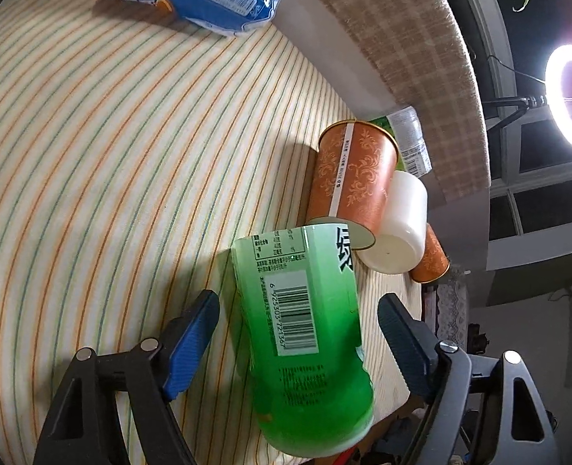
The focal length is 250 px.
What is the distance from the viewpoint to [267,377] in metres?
0.097

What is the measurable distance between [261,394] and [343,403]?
1.51 inches

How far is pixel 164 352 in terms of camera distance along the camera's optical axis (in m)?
0.068

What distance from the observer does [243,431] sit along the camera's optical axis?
0.109 meters

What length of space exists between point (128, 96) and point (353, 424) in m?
0.192

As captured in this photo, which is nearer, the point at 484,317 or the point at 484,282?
the point at 484,282

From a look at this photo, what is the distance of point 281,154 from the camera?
178 millimetres

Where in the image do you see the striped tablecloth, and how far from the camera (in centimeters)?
[113,156], 8.6 centimeters

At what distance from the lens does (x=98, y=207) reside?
0.262ft

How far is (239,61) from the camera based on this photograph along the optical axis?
156mm

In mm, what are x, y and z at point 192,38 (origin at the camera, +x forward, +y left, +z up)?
(122, 66, 132)

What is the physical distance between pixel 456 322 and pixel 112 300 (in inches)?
53.09

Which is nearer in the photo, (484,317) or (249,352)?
(249,352)

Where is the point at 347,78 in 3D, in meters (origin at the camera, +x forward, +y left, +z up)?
(0.271, -0.078, 0.201)

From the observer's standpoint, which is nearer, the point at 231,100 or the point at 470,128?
the point at 231,100

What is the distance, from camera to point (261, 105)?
0.168 meters

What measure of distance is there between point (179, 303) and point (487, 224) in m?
0.819

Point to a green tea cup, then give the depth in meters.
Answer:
[307, 338], 0.096 meters

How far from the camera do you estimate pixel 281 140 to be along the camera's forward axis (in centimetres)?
18.1
